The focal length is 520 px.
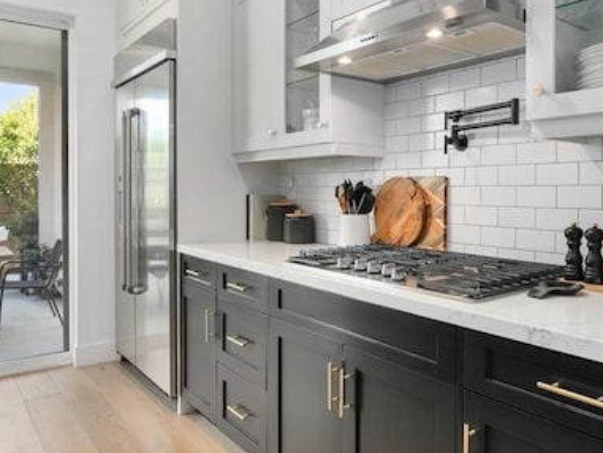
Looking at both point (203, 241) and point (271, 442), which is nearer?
point (271, 442)

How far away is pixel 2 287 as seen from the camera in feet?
12.2

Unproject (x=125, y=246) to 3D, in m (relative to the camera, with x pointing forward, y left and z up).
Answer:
(3.55, 1.14, -0.12)

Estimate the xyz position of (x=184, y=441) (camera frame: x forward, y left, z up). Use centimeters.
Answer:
(264, 55, -102)

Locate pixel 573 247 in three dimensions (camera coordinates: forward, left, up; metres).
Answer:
(1.61, -0.87, -0.07)

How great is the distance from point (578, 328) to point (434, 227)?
117 cm

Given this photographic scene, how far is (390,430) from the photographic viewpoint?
1.60m

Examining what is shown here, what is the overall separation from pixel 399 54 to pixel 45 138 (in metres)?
2.81

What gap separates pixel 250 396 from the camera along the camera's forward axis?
2318 mm

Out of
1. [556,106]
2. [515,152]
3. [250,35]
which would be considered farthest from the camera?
[250,35]

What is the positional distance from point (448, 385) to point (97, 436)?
2002 millimetres

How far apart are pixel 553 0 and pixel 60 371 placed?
3.63 metres

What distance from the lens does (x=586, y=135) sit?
1.40 meters

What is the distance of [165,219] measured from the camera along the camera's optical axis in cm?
299

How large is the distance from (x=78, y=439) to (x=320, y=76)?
2092 mm

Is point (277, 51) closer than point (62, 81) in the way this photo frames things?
Yes

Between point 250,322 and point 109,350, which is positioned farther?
point 109,350

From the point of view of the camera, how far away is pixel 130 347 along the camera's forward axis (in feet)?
11.6

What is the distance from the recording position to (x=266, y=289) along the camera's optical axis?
2.16m

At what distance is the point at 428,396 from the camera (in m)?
1.46

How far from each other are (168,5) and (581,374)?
9.34 ft

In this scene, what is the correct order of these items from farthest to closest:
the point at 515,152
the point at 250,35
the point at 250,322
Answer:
the point at 250,35 → the point at 250,322 → the point at 515,152

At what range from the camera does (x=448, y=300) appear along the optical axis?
4.61 ft
